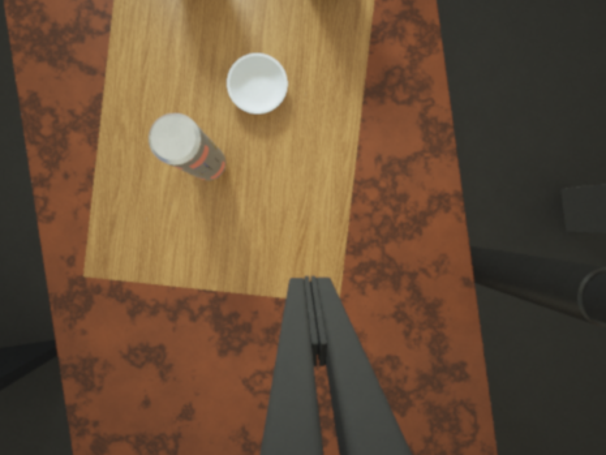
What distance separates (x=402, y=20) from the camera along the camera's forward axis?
0.419m

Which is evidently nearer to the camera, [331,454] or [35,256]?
[331,454]

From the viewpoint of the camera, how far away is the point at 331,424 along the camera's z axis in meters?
0.437

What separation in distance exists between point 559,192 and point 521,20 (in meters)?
0.770

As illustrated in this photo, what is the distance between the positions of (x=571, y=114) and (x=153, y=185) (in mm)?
1701

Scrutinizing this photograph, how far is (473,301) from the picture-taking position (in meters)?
0.445

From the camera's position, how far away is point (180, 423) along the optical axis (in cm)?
42.0

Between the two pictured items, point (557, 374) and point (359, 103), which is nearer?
point (359, 103)

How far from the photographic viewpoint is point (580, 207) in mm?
1204

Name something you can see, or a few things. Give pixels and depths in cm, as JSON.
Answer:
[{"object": "bowl", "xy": [257, 82], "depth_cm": 40.3}, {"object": "can", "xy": [185, 146], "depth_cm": 27.4}]

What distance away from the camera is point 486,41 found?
1224 millimetres

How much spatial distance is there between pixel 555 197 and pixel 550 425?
1.010 meters

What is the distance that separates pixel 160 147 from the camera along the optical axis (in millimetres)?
273

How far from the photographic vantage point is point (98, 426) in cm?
41.1

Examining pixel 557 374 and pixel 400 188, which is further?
pixel 557 374

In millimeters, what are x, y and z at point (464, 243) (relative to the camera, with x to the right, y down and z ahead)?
(246, 23, 440)

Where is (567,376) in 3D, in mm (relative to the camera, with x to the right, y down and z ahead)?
(1165, 655, 1312)

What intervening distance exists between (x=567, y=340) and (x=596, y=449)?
0.504 meters
